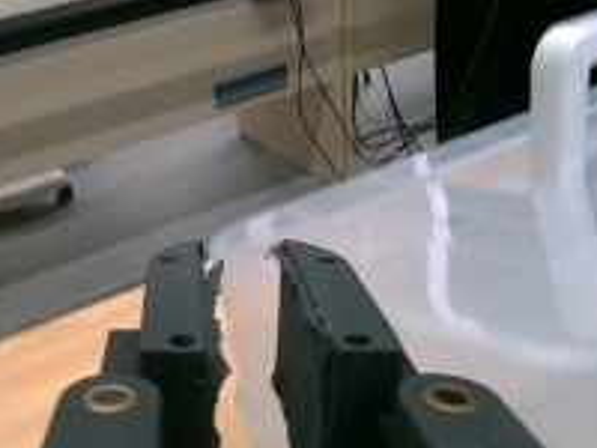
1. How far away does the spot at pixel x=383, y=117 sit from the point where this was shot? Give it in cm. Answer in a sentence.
The camera is separated from the spot at pixel x=383, y=117 by 201.8 cm.
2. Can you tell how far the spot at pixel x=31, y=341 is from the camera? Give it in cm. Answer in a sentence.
The estimated depth of the spot at pixel x=31, y=341 from the camera is 47.9 cm.
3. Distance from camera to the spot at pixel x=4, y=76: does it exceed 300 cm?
Nope
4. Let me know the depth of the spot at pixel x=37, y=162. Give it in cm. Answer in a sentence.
The spot at pixel x=37, y=162 sits 139.9 cm from the camera.
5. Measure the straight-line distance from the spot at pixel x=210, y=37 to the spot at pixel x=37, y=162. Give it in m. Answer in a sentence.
The distance separating the spot at pixel x=210, y=37 and the spot at pixel x=37, y=162 is roughly 0.502 m.
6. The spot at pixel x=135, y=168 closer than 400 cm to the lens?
Yep
